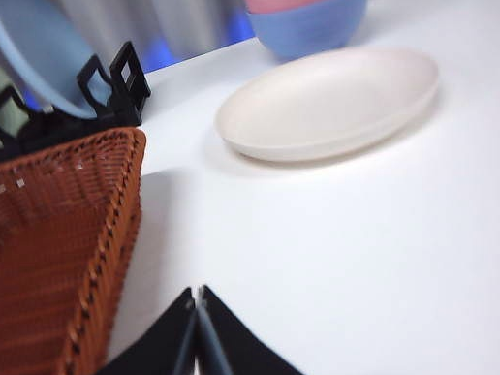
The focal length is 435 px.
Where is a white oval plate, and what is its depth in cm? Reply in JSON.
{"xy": [330, 101], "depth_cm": 44.4}
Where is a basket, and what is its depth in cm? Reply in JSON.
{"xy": [6, 263], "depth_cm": 39.3}
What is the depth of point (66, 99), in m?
0.56
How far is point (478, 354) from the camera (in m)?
0.20
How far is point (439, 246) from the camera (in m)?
0.26
